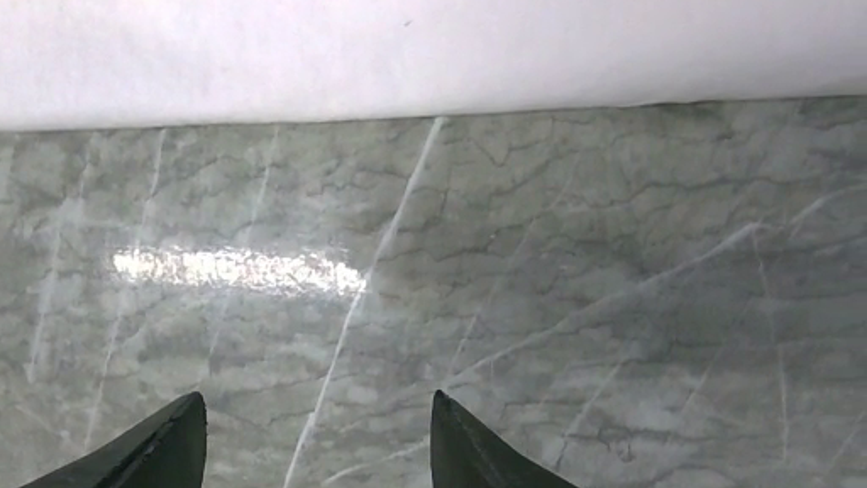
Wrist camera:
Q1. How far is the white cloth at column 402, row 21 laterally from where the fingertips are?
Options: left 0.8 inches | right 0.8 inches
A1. right 0.8 inches

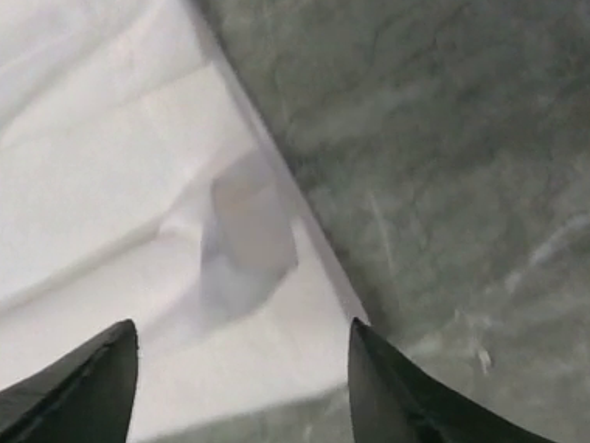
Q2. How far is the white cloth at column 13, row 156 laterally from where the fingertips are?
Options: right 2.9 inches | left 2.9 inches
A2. left 2.9 inches

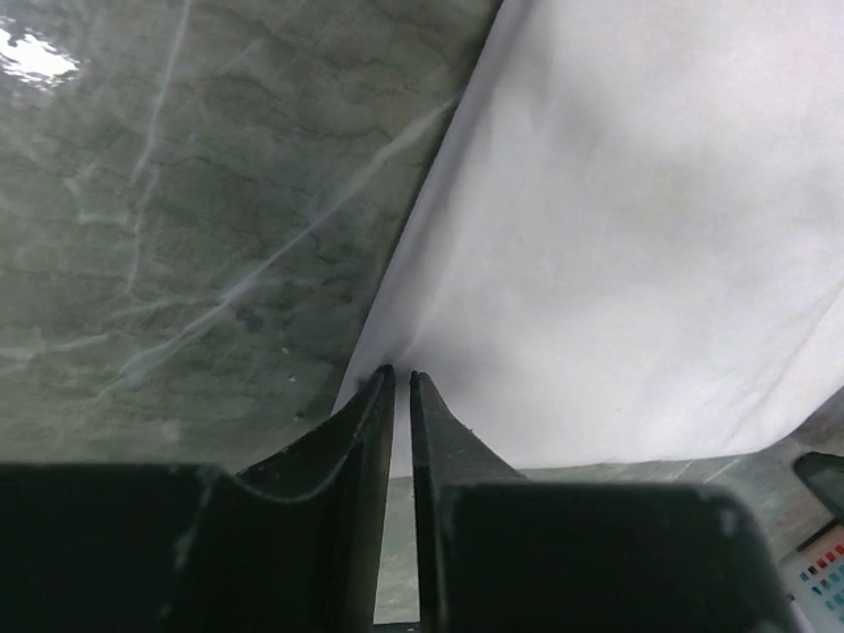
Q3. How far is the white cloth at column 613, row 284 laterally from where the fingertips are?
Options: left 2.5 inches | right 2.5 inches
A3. right 2.5 inches

